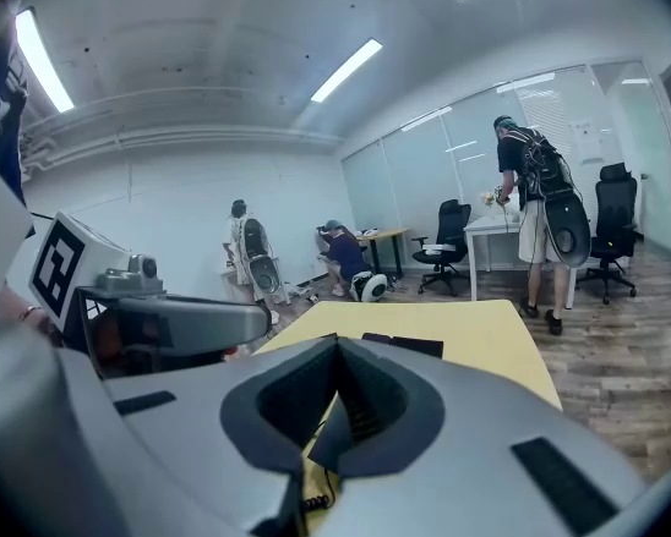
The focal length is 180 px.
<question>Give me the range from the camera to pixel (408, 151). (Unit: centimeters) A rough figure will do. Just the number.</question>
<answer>238</answer>
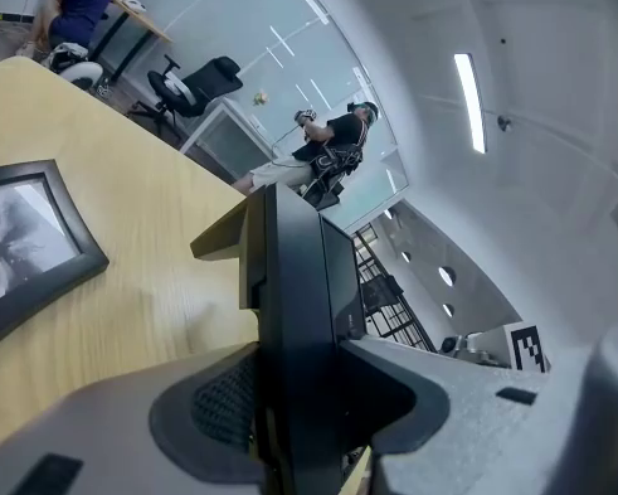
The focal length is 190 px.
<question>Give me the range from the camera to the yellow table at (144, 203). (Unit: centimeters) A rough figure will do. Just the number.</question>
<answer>17</answer>
